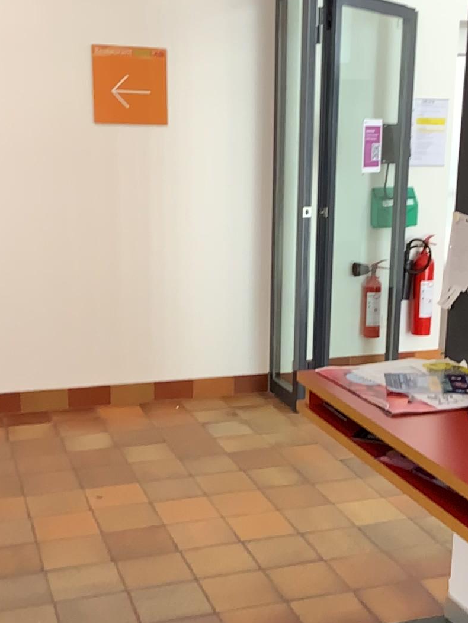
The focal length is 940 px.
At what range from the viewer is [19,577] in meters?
3.35

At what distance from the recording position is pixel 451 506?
199 centimetres

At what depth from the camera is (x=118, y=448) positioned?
4.69 metres

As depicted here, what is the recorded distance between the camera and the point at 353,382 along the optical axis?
2.64m

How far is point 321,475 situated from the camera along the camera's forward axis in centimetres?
435

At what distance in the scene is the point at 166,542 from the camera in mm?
3644

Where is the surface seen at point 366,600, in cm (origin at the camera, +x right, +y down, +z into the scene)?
(46, 100, 320)

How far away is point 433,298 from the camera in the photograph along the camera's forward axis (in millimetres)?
3005

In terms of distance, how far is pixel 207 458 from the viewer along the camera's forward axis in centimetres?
458

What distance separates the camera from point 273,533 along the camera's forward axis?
373cm
